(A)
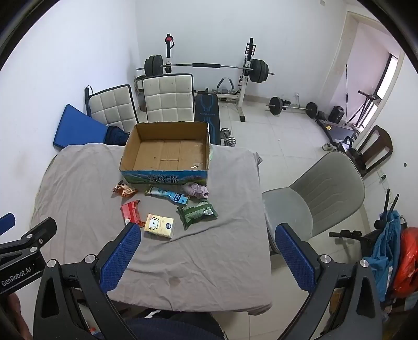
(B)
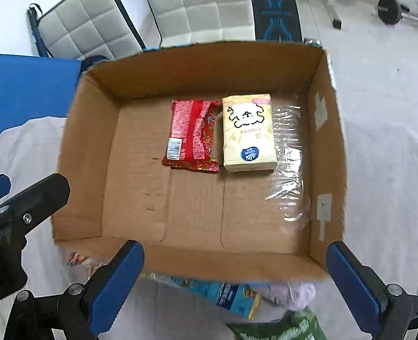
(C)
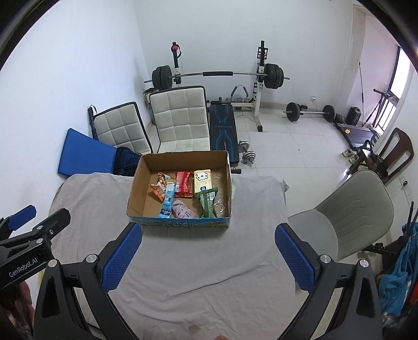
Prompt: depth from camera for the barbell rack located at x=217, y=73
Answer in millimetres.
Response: ~1468 millimeters

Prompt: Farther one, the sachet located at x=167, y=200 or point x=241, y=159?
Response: point x=241, y=159

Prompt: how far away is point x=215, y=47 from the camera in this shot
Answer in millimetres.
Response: ~1437 millimeters

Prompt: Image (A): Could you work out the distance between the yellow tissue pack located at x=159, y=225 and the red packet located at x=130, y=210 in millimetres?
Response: ~131 millimeters

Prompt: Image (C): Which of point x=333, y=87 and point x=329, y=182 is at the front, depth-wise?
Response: point x=329, y=182

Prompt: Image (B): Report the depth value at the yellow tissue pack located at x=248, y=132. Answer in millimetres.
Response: ~240 millimeters

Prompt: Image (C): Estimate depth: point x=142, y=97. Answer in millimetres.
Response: ~1696 millimeters

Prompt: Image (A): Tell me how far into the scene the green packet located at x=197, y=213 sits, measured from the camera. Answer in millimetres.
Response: ~515 millimeters

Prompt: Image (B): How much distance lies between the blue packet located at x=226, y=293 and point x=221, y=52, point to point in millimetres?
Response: ~298 millimeters

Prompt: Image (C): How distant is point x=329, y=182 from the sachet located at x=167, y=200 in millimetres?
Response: ~1626 millimeters

